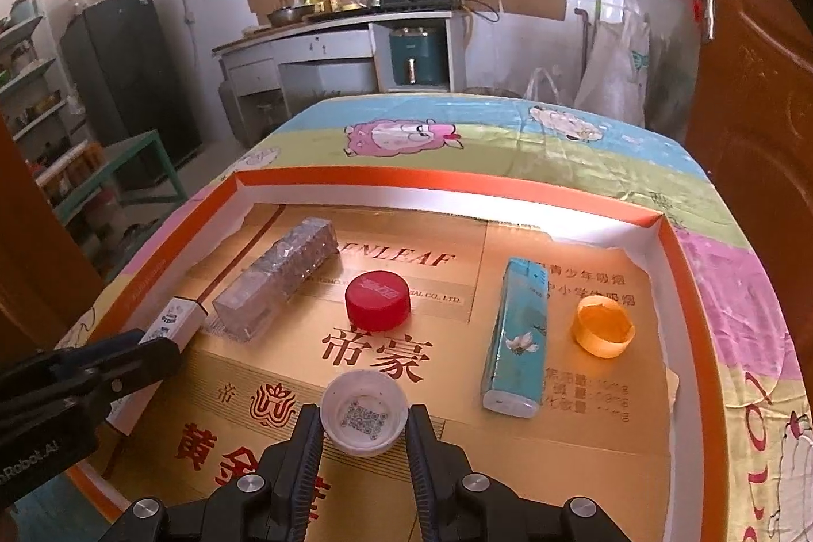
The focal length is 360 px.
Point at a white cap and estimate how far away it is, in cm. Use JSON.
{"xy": [361, 408], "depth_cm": 12.6}
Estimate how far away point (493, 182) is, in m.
0.19
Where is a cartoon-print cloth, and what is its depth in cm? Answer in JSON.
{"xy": [486, 135], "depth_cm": 29.7}
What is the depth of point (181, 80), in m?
1.91
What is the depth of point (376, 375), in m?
0.13
